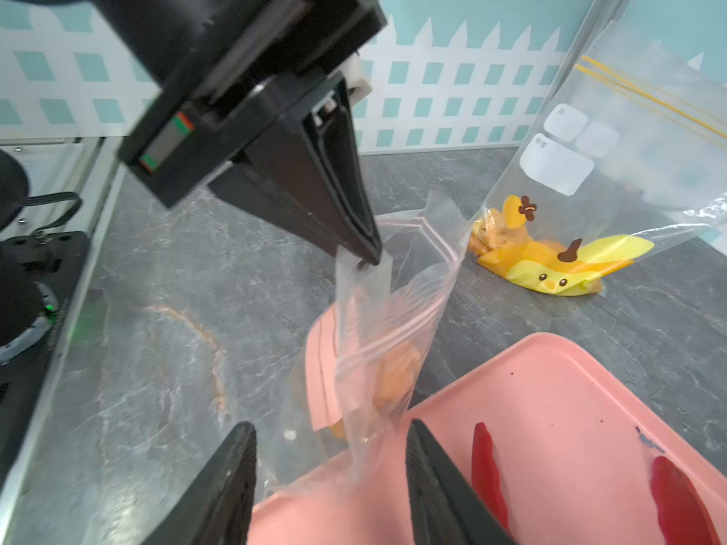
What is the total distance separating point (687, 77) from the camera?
23.2cm

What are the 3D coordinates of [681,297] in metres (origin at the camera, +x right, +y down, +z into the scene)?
(0.329, 0.024, 0.367)

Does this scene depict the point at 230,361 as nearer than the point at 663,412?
Yes

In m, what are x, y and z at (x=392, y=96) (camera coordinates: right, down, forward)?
(0.045, -0.271, 0.522)

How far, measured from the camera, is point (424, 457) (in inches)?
3.44

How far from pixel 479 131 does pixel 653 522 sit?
576mm

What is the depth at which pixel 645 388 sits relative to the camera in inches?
11.14

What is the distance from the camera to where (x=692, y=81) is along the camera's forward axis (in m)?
0.233

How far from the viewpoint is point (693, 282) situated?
38.9 centimetres

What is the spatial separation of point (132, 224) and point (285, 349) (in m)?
0.218

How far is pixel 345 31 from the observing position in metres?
0.102

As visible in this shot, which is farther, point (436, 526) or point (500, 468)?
point (500, 468)

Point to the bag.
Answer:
(381,335)

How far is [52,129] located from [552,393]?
63.8 centimetres

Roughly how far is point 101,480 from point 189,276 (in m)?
0.153

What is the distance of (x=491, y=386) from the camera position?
0.835ft

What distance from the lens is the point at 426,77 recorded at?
521 mm

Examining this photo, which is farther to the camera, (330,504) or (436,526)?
(330,504)
